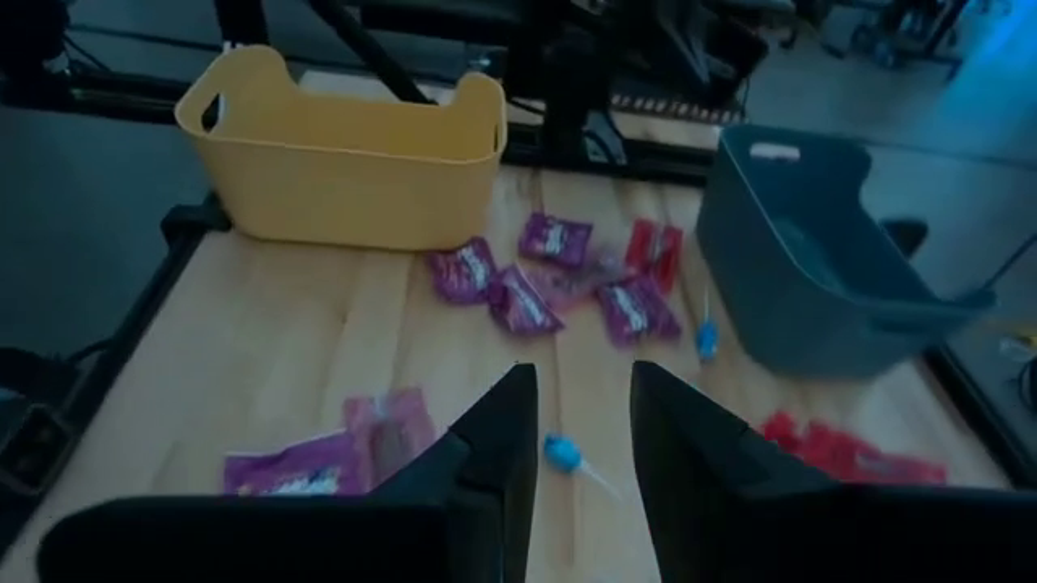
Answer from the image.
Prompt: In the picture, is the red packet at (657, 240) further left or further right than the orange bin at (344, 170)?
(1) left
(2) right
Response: 2

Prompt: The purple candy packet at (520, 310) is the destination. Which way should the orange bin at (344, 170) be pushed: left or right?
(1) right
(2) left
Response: 1

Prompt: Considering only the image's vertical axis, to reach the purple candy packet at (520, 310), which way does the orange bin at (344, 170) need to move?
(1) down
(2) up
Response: 1

